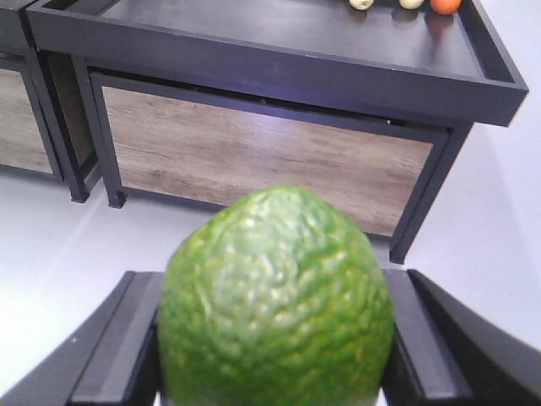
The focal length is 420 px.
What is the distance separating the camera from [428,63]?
3.728 ft

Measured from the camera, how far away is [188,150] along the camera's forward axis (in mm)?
1316

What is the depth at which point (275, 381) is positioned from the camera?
0.268 feet

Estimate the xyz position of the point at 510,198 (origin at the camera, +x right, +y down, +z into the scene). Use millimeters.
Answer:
(1017, 39, 1776)

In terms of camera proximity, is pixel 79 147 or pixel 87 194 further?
pixel 87 194

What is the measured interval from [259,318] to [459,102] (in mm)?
1014

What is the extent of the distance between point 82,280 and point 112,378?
1.414 metres

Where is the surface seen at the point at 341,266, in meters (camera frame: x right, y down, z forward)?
(0.016, 0.017, 0.092)

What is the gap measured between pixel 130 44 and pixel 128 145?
1.358 ft

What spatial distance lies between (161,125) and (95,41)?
31.1cm

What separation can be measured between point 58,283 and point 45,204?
1.257ft

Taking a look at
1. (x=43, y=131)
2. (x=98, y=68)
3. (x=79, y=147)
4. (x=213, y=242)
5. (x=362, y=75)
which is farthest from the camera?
(x=79, y=147)

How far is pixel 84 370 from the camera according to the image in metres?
0.077

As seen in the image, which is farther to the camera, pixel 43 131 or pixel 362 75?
pixel 43 131

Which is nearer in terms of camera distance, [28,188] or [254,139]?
[254,139]

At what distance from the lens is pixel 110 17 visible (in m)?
1.163

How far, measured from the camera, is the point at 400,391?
0.299 ft

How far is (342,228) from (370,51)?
1156mm

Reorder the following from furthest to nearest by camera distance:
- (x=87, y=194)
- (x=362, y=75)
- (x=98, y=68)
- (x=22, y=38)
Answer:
1. (x=87, y=194)
2. (x=98, y=68)
3. (x=22, y=38)
4. (x=362, y=75)

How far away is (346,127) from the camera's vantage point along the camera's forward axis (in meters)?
1.151

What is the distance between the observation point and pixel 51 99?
49.85 inches

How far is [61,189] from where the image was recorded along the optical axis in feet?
5.370

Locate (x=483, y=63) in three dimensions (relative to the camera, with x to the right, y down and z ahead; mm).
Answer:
(578, -342, 1143)
